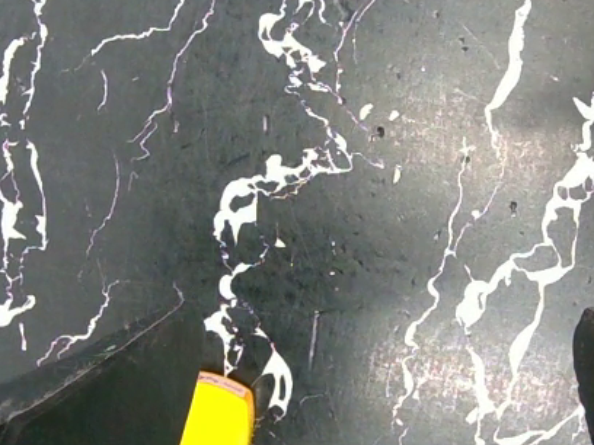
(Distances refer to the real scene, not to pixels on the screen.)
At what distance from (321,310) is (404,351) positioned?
3.9 cm

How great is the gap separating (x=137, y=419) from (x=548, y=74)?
0.698 feet

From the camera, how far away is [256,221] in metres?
0.266

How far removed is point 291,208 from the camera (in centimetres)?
26.4

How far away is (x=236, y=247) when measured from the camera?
267mm

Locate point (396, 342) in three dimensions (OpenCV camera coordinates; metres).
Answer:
(0.043, 0.051, 0.263)

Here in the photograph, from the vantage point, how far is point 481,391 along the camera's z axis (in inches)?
10.28

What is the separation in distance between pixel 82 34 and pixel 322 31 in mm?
96

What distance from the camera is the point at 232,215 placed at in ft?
0.875

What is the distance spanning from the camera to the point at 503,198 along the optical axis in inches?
10.09

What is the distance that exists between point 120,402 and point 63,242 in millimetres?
177

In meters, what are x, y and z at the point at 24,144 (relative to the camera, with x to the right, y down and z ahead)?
(-0.108, -0.031, 0.273)

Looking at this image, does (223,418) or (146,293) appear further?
(146,293)

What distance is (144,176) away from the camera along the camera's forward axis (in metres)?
0.269

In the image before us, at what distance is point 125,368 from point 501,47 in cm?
20.6

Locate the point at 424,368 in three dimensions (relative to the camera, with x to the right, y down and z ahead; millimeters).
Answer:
(55, 63, 263)

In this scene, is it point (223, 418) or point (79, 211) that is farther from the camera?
point (79, 211)

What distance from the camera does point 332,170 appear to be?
0.262m

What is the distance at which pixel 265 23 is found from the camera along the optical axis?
261 millimetres

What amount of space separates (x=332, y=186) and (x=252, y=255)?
0.143 ft
